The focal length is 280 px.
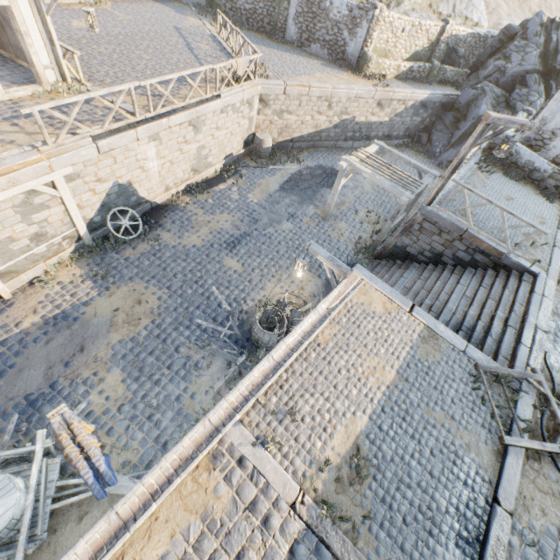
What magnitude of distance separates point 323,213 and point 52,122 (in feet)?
34.0

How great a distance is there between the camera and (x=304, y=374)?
17.3ft

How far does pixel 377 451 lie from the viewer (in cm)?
470

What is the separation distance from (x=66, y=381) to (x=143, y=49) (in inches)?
612

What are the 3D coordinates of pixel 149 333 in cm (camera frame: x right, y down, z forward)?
(-399, 164, 853)

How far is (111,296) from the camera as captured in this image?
9.05 meters

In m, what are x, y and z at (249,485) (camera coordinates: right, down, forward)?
(-0.44, 2.99, 4.07)

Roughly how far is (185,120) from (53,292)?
769 cm

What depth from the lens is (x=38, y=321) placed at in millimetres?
8141

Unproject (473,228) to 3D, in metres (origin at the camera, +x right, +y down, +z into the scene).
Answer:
(6.29, -1.66, 9.09)

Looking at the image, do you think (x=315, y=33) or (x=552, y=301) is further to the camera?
(x=315, y=33)

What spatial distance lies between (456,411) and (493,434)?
2.41 feet

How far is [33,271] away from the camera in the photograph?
879 cm

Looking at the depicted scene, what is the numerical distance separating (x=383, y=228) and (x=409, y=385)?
763 centimetres

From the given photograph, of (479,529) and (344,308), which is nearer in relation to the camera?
(479,529)

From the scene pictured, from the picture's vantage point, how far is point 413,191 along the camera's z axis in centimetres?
1066

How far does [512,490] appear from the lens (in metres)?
4.64

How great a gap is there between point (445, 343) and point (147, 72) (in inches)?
607

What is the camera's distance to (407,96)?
17766 millimetres

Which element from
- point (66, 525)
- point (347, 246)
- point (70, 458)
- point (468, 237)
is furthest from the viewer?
point (347, 246)

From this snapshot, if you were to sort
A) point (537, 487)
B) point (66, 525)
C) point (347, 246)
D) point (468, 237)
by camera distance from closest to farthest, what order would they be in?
point (537, 487) < point (66, 525) < point (468, 237) < point (347, 246)

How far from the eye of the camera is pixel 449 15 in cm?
2303

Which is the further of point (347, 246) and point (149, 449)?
point (347, 246)
